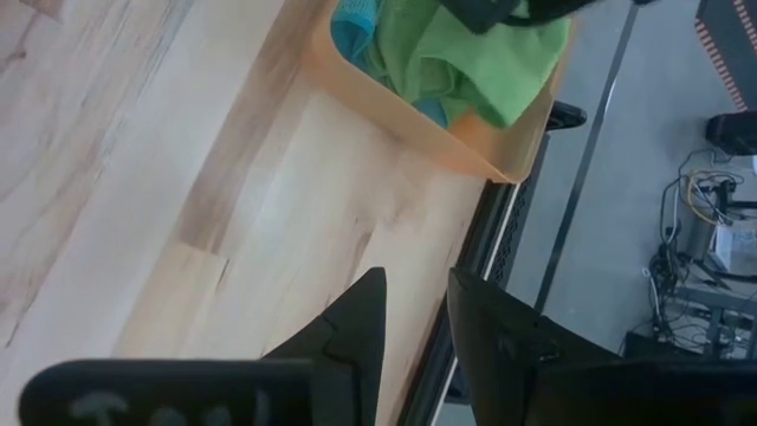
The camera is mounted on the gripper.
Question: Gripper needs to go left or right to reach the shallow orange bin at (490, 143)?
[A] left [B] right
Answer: [B]

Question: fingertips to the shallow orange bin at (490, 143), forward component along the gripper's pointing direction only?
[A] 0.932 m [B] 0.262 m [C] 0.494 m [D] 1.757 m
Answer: [B]

